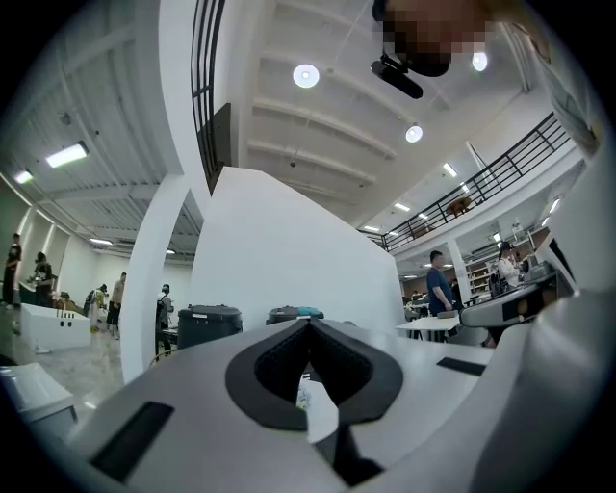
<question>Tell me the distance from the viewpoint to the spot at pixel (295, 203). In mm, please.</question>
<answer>2835</answer>
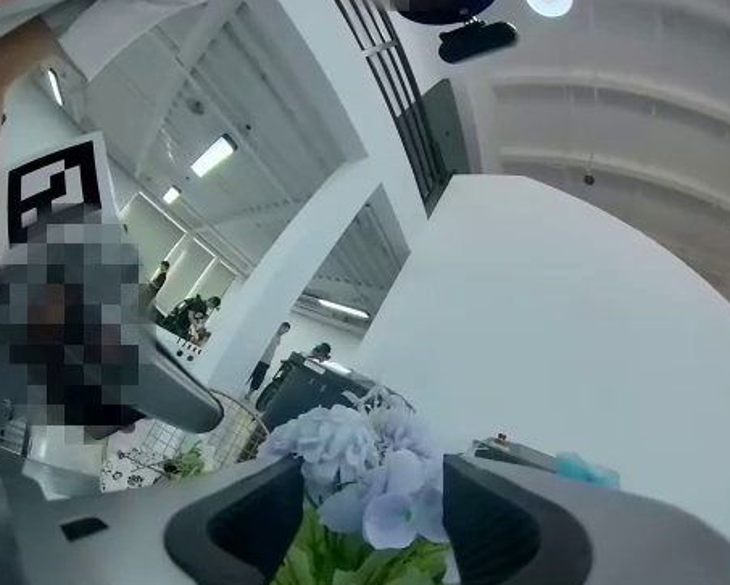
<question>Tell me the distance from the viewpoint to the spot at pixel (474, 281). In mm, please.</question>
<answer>1846</answer>
